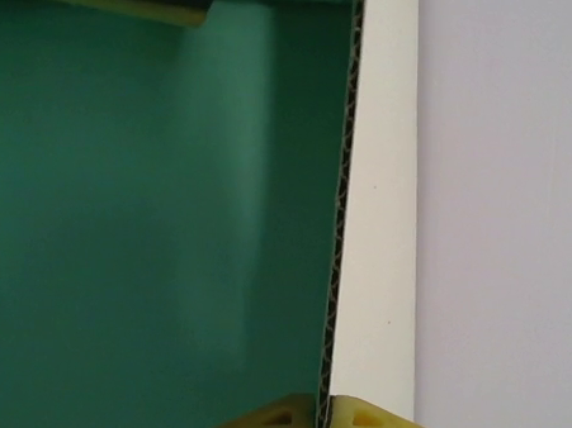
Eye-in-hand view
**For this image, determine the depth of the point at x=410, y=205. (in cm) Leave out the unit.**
47.1

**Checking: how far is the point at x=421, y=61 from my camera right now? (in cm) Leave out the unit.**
45.9

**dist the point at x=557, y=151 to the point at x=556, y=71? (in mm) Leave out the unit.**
66

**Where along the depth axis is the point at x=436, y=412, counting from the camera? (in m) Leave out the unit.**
0.540

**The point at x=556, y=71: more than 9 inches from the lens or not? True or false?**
true

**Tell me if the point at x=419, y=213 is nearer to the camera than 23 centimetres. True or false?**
false

